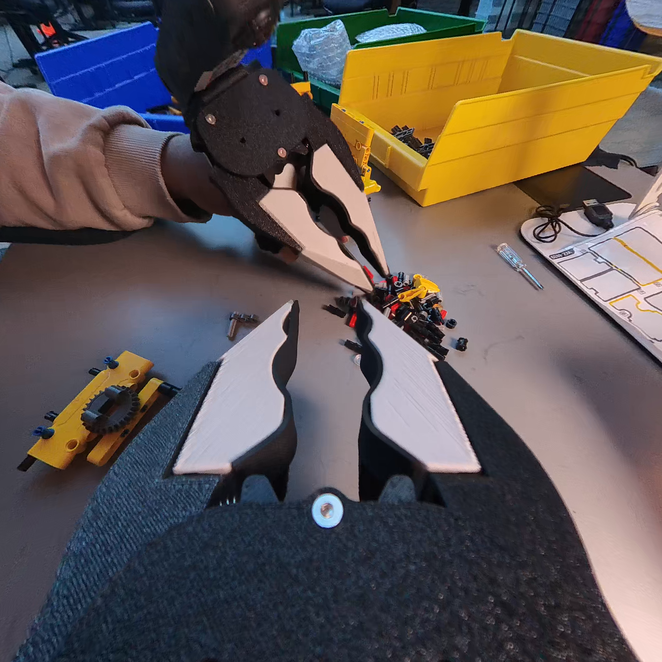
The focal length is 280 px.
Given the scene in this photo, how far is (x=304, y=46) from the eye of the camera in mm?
420

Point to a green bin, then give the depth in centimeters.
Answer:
(376, 28), 50.8 centimeters

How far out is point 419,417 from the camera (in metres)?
0.07

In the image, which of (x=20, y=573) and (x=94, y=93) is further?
(x=94, y=93)

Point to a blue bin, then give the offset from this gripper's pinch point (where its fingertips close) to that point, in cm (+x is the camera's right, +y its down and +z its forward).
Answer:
(103, 68), offset (-33.7, -37.6, 26.0)

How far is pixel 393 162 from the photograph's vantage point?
0.31 metres

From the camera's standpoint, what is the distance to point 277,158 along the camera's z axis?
7.00 inches

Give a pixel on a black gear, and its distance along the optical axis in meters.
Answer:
(97, 412), 0.159 meters

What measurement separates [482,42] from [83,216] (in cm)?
55.3

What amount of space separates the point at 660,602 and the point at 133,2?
163.62 inches

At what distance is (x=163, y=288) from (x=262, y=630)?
0.27 m

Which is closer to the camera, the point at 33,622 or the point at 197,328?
the point at 33,622

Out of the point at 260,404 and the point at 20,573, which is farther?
the point at 20,573

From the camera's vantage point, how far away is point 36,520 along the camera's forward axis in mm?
151

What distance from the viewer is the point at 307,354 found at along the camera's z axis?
210mm

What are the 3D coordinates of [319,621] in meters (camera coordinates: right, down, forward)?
(-0.002, 0.041, 0.040)

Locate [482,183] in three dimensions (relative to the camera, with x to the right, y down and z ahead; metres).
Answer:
(0.179, -0.174, 0.328)

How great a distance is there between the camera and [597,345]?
0.690 ft

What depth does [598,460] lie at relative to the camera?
16.4 cm

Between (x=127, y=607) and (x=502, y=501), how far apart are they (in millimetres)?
67
